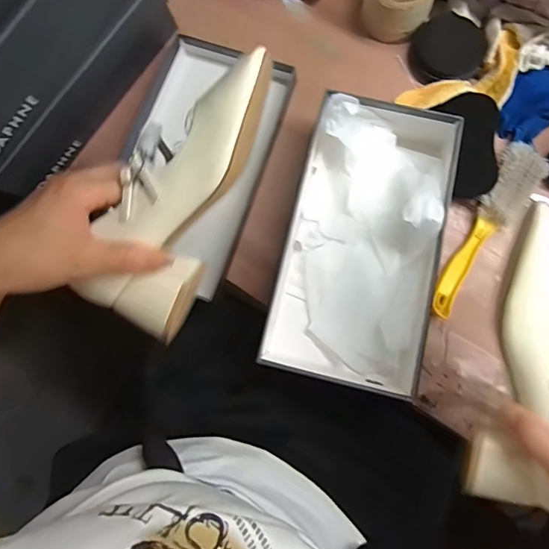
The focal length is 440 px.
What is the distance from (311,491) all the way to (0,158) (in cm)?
45.5

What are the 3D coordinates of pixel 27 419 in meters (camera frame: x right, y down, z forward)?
(-0.640, 0.356, 1.340)

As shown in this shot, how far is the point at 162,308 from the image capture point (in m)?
0.36

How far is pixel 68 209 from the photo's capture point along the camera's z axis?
30.3cm

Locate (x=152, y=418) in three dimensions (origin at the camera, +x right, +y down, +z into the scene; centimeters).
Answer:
(-11.9, 13.8, 50.3)

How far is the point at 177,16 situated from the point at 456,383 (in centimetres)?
59.3

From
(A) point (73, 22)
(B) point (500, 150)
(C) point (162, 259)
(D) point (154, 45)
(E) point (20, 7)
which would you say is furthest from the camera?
(D) point (154, 45)

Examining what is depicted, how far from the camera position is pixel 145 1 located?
0.49 m

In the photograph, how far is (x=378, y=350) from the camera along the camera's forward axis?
496 mm

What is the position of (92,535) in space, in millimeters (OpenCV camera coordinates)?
(-96, 136, 286)

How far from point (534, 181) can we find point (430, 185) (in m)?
0.15

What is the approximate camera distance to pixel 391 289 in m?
0.49

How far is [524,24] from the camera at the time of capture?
1.520 feet

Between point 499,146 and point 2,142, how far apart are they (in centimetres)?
55.9

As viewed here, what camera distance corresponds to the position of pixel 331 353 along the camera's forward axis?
519 millimetres

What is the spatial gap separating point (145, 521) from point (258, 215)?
33.1 centimetres

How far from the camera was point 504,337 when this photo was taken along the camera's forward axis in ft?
1.04

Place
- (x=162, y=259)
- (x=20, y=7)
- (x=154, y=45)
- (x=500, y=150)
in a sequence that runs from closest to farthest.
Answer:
(x=162, y=259)
(x=20, y=7)
(x=500, y=150)
(x=154, y=45)

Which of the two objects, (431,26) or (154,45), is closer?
(431,26)

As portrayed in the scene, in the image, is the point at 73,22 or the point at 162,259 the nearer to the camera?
the point at 162,259

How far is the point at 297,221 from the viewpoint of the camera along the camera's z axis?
1.702 feet

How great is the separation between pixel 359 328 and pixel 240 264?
0.527 feet

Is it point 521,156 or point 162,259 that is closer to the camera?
point 162,259
